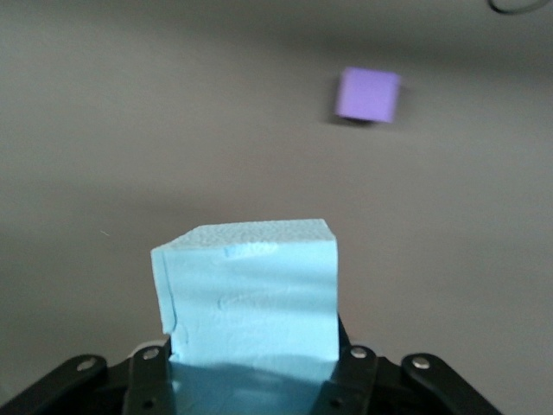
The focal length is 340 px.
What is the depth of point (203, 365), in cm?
10.7
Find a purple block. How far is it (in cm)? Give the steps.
Location: (367, 95)
Edge pixels: (364, 119), (371, 70)
Size in the image = √((371 - 364)² + (119 - 70)²) = 49 px
Actual size ≈ 6.2 cm
Depth = focal length · actual size / size in the image = 340 · 6.2 / 49 = 43.0 cm
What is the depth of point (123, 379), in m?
0.104
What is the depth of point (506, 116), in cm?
48.6
